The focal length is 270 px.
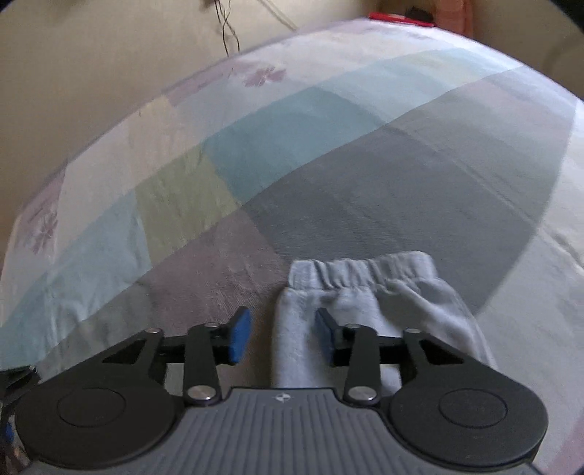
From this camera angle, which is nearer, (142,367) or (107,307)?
(142,367)

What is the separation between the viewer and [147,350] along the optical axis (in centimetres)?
7.4

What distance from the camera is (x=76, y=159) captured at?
0.540 m

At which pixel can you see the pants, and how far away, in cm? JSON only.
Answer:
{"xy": [292, 346], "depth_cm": 17.4}

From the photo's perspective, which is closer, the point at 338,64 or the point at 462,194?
the point at 462,194

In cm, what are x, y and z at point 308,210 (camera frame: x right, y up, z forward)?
(1.8, 4.2, 26.4)

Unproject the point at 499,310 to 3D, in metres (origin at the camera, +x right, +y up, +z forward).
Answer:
(0.173, -0.047, 0.172)

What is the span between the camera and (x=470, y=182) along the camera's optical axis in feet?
0.795

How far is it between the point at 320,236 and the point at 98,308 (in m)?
0.268

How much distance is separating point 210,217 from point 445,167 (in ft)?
0.886

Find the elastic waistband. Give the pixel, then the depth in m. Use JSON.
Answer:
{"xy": [365, 274], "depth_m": 0.199}

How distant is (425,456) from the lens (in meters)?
0.036

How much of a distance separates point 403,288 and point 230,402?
156mm

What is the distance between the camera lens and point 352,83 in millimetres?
396

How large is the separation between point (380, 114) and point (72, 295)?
499 millimetres

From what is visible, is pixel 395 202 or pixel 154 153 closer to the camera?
pixel 395 202

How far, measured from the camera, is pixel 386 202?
0.820 ft

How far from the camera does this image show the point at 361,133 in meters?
0.314

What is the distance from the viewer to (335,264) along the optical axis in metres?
0.218
